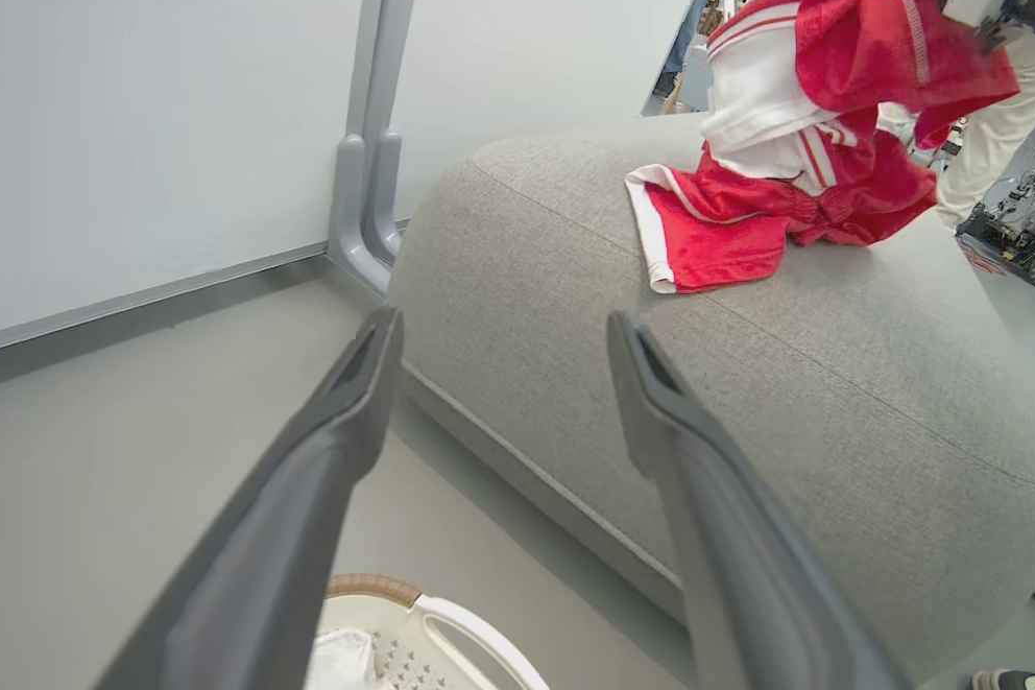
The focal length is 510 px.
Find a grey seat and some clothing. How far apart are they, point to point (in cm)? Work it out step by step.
Grey seat: pixel (844, 359), depth: about 33.7 cm
Clothing: pixel (844, 44), depth: about 33.6 cm
Difference in the image plane: about 21.2 cm
Depth difference = 33.7 - 33.6 = 0.1 cm
Distance = sqrt(difference in the image plane^2 + depth difference^2) = sqrt(21.2^2 + 0.1^2) = 21.2 cm
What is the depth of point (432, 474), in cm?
55.5
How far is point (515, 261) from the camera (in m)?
0.416
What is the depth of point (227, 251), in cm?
60.5
